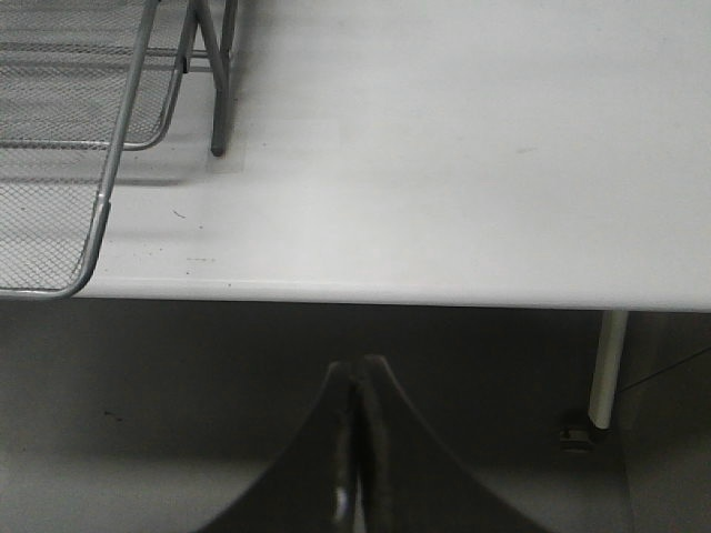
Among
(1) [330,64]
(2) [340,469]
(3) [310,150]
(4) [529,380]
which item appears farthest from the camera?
(4) [529,380]

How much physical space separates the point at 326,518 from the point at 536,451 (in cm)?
104.3

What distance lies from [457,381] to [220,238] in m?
0.745

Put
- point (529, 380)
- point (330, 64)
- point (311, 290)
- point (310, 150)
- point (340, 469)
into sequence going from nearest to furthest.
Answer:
point (340, 469) → point (311, 290) → point (310, 150) → point (330, 64) → point (529, 380)

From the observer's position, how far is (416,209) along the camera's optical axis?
0.414 meters

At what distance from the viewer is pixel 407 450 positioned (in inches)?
3.03

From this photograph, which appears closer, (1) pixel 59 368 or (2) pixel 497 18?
(2) pixel 497 18

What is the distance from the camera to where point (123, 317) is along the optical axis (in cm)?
106.2

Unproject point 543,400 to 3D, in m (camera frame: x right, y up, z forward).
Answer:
(0.357, -0.273, 1.024)

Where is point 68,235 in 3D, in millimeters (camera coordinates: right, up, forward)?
(-210, 13, 409)

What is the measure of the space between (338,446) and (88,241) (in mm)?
247

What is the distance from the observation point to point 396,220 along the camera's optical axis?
1.347 ft

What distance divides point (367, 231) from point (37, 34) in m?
0.344

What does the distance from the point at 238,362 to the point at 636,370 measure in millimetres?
700

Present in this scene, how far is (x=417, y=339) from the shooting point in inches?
42.21

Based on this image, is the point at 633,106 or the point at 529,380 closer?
the point at 633,106

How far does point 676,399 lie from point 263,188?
646mm

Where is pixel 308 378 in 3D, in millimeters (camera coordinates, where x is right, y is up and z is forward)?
(-85, -242, 1065)

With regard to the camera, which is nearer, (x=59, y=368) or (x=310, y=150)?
(x=310, y=150)

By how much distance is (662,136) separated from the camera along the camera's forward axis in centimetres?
43.8

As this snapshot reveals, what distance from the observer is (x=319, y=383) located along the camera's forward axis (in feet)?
3.472

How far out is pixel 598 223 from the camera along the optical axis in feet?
1.331

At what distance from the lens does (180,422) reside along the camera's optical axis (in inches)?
41.04
